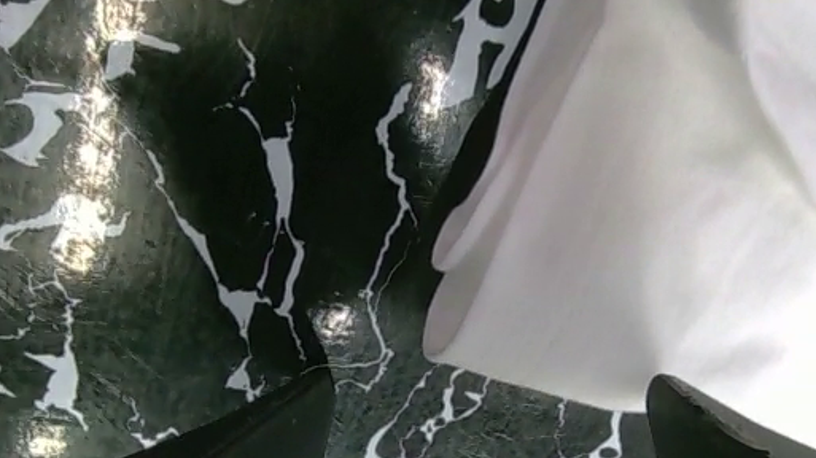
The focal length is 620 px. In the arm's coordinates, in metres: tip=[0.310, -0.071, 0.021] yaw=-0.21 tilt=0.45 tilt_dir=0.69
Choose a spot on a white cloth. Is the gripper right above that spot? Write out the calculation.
White cloth: at (735, 196)
Spot straight below the gripper: (471, 367)
Gap right in the image ≈ 0.068 m
Gap up in the image ≈ 0.040 m
Image right, in the arm's axes = (cos(yaw), sin(yaw)) = (cos(-0.21), sin(-0.21)) = (0.978, -0.208)
Image up, in the arm's axes = (-sin(yaw), cos(yaw)) = (0.208, 0.978)
Move = gap right × image right + gap up × image up = 0.068 × (0.978, -0.208) + 0.040 × (0.208, 0.978) = (0.075, 0.025) m
Target = tip + move = (0.310, -0.071) + (0.075, 0.025) = (0.385, -0.046) m
Length of the move = √(0.075² + 0.025²) = 0.079 m
Lined up (within 0.02 m)? 0.079 ≥ 0.02, so no
